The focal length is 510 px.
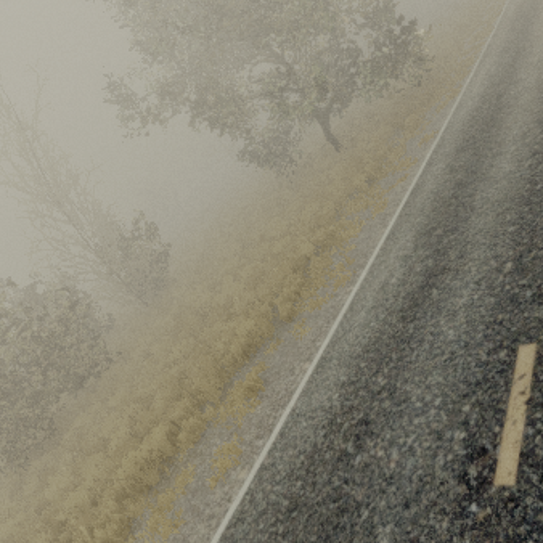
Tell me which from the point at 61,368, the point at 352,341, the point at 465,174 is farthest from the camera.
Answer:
the point at 61,368

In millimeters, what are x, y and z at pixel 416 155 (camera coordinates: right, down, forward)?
(4105, -3336, 14225)

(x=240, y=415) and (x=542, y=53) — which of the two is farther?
(x=542, y=53)

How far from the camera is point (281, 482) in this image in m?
6.38

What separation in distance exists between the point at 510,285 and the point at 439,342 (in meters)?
1.07

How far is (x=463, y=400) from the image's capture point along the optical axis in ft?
17.1

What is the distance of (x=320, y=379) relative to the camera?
768 cm

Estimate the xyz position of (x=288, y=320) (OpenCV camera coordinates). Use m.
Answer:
(0.34, 0.95, 10.81)

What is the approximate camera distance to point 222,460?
7.93 metres

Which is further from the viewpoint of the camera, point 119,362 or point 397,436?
point 119,362

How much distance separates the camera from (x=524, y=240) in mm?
6603

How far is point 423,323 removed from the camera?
678 centimetres

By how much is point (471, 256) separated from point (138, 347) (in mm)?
12337

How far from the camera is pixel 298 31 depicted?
17.5 metres

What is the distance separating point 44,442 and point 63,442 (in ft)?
9.97

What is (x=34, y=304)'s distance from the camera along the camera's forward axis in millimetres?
21995

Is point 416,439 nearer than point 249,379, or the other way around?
point 416,439

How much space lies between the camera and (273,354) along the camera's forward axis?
397 inches

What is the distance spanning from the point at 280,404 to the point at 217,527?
1995 millimetres

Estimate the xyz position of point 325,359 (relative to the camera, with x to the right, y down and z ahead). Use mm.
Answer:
(818, 1284, 8094)

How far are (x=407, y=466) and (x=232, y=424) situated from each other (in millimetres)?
4393

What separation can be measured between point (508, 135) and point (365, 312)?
189 inches

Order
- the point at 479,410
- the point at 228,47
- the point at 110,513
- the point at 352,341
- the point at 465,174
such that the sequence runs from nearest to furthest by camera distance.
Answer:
the point at 479,410, the point at 352,341, the point at 110,513, the point at 465,174, the point at 228,47
